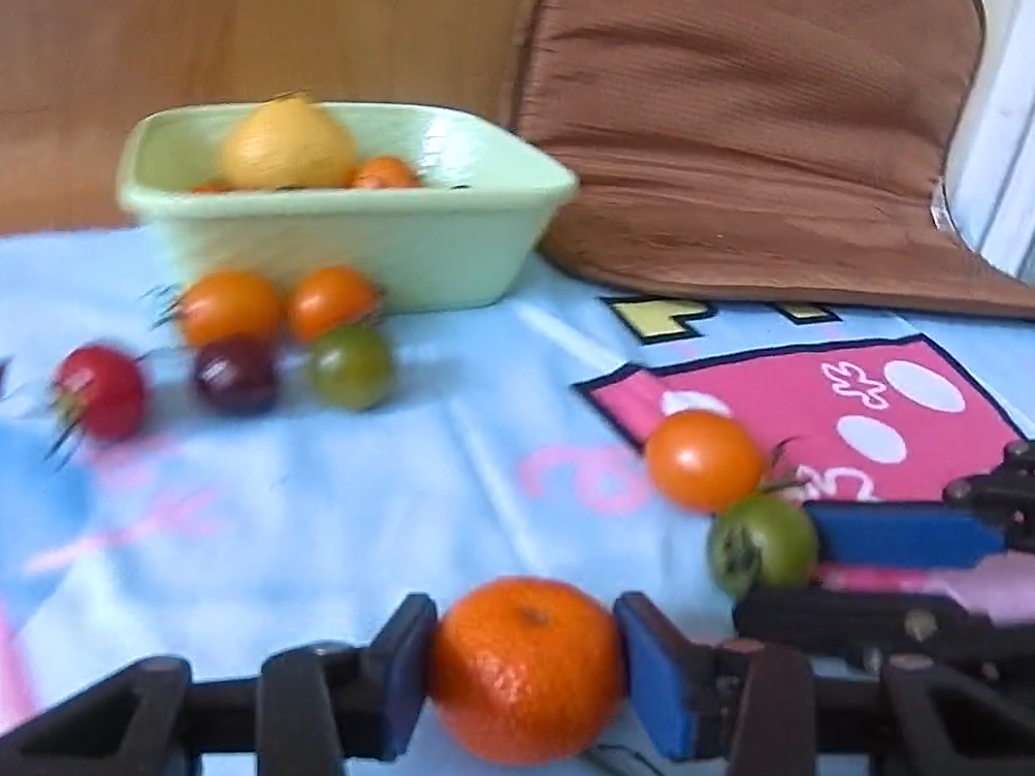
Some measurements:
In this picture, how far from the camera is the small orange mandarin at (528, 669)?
roughly 12.9 cm

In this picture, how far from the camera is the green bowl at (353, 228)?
roughly 24.7 cm

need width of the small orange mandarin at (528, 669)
roughly 3.5 cm

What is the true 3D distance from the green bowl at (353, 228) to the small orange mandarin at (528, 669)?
roughly 17.2 cm

